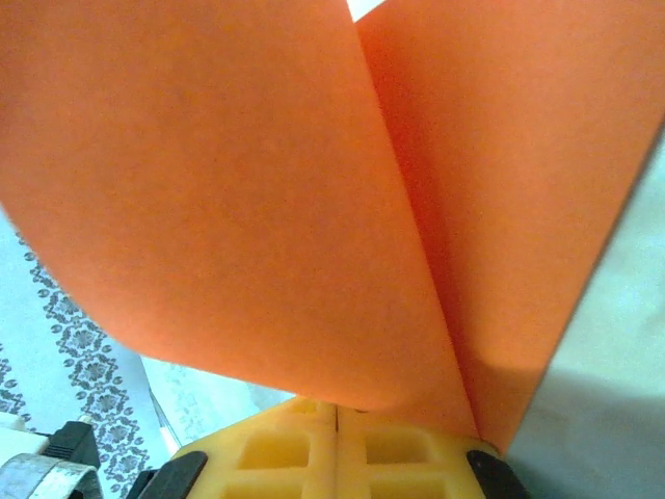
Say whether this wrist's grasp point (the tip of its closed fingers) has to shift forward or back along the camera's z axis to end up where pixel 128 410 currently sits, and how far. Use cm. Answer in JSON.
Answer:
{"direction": "forward", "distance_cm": 59.9}

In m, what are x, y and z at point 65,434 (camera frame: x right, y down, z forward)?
(-0.085, 0.057, 0.129)

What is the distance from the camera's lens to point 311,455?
2.49 inches

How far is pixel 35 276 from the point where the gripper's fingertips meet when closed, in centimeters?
68.8

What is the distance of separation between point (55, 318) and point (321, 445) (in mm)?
712

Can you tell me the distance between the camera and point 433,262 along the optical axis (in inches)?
2.74

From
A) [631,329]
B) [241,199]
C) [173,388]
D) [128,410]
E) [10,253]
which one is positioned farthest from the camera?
[128,410]

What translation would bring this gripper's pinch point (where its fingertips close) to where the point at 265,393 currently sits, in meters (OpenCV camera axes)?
(-0.027, 0.019, 0.066)

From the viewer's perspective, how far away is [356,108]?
6.3 centimetres

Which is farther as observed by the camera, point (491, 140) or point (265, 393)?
point (265, 393)

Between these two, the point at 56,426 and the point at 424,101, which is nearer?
the point at 424,101

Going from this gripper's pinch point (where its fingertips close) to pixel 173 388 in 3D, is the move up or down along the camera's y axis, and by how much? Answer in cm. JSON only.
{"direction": "down", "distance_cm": 10.3}

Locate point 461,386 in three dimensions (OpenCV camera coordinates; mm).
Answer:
(22, 23, 70)

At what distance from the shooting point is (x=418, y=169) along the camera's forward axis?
0.220ft

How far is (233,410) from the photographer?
217mm

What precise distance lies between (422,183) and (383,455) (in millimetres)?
47

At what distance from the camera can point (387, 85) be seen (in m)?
0.067

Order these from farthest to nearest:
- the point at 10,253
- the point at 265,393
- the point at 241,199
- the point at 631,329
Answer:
the point at 10,253
the point at 265,393
the point at 241,199
the point at 631,329

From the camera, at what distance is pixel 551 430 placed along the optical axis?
5.6 cm

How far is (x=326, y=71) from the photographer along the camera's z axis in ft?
0.203

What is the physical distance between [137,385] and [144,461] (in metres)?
0.140

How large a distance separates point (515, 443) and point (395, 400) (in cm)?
2.0

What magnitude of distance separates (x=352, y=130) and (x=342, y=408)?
0.051m

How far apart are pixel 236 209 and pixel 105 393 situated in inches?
29.33

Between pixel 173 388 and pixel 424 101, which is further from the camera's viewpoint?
pixel 173 388

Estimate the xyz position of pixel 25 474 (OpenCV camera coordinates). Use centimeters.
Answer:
(-8.5, 6.1, 11.2)

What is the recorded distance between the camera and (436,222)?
0.067m
